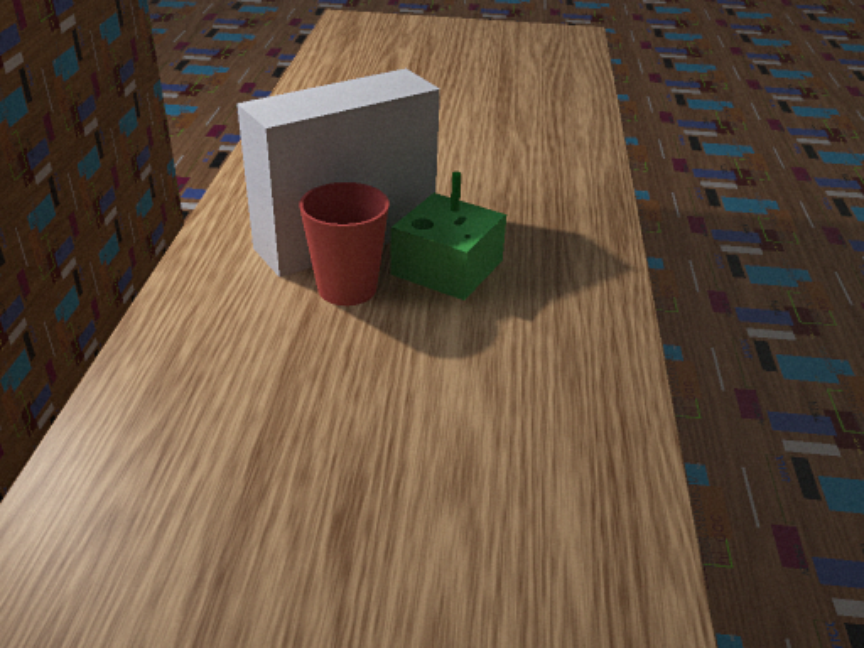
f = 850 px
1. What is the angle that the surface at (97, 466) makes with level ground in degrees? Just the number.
0
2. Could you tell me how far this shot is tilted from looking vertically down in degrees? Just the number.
53
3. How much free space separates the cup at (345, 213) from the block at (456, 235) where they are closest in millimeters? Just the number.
14
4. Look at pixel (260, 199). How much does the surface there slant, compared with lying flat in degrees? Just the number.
90
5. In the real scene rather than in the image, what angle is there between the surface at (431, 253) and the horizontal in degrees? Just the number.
90
